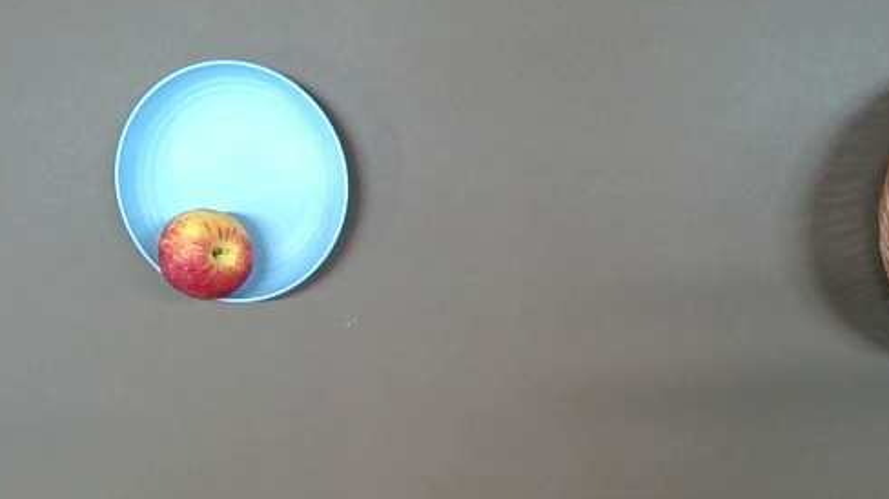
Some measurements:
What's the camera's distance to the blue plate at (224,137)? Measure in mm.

I'd say 600 mm.

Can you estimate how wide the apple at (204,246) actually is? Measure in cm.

7.3 cm

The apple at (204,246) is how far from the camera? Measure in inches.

Roughly 22.4 in.

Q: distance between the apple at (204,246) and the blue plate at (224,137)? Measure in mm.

Estimated: 102 mm.

